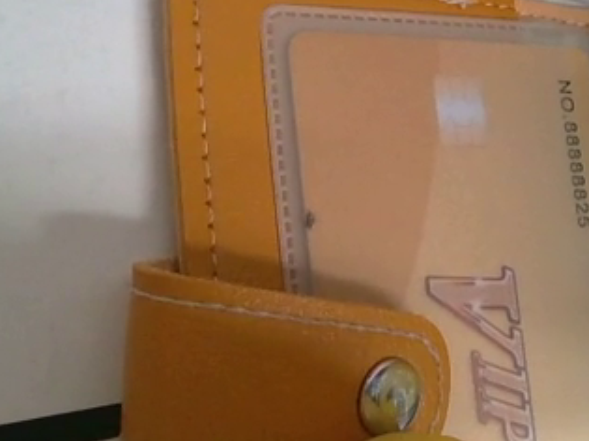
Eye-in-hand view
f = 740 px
need distance the spot at pixel column 83, row 2 to the spot at pixel column 548, row 434
Report lengths in inches.

3

need distance the spot at pixel column 496, row 43 to the spot at pixel column 416, row 378
Report lengths in inches.

2

I'd like the distance from the camera to the spot at pixel column 502, row 146. Report lengths in inches.

4

Is the gap between the camera and the spot at pixel column 83, row 2 smaller than 9.2 inches?

Yes

distance from camera to the spot at pixel column 343, row 316 (inches)?

3

What distance separates the spot at pixel column 232, row 64 from the camera (inches)?

4

Has the spot at pixel column 416, row 378 got more than 6 inches of space between it and the camera?

No

How far is the spot at pixel column 548, row 434 from where the picture was taken (inches)?

4

